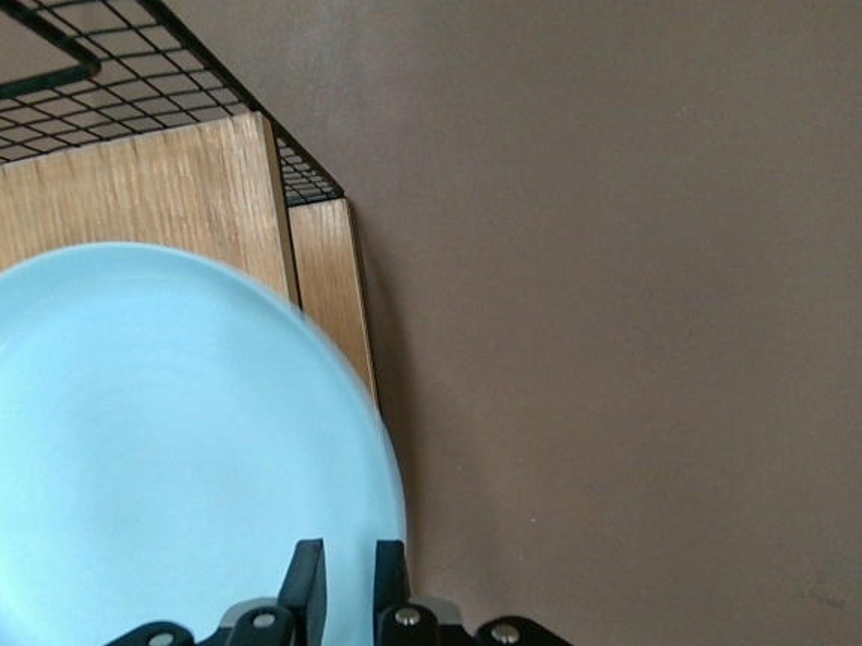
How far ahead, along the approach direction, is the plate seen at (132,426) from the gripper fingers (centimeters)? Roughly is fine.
around 4 cm

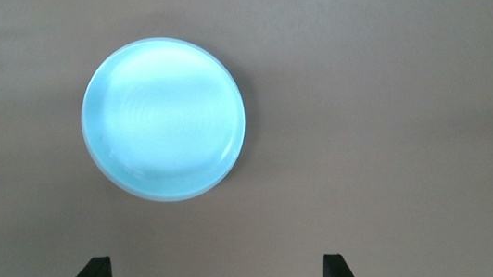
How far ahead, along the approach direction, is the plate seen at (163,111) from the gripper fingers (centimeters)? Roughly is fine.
around 26 cm

